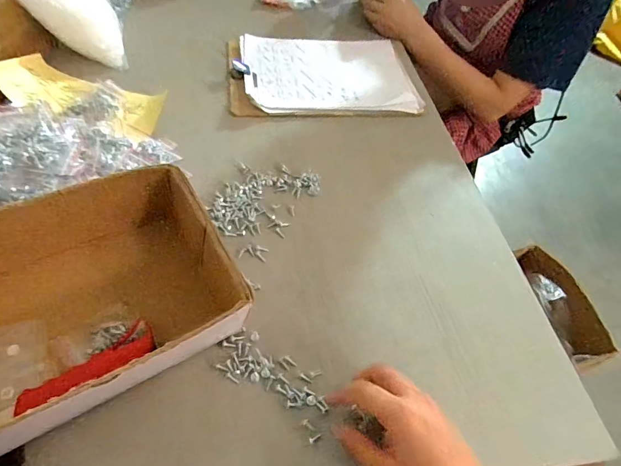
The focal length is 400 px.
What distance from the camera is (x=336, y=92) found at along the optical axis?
0.690 m

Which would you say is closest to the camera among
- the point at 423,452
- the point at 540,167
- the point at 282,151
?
the point at 423,452

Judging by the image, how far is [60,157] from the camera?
45.4 cm

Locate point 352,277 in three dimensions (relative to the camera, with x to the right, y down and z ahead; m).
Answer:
(0.047, 0.051, 0.464)

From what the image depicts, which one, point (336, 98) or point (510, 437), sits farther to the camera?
point (336, 98)

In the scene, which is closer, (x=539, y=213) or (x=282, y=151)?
(x=282, y=151)

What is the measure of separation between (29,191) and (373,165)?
422 mm

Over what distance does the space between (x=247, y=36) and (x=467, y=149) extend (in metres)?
0.596

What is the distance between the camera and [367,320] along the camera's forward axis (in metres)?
0.435

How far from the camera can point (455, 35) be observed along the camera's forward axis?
971mm

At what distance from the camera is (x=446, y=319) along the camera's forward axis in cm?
44.7

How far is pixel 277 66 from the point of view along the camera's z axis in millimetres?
719

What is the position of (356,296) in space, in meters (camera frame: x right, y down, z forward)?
(0.050, 0.071, 0.450)

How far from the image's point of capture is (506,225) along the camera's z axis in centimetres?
205.8

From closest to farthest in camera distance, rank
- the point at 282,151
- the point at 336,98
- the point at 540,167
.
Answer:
the point at 282,151
the point at 336,98
the point at 540,167

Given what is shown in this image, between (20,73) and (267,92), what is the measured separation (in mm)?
367

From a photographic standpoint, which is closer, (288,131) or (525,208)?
(288,131)

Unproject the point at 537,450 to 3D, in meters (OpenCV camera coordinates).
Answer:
(0.215, 0.206, 0.391)

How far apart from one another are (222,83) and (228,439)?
21.36 inches

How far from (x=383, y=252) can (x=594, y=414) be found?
26.0cm

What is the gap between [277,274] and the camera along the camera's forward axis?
460 mm

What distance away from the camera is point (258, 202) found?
0.524 metres

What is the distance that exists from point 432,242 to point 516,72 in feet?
2.119
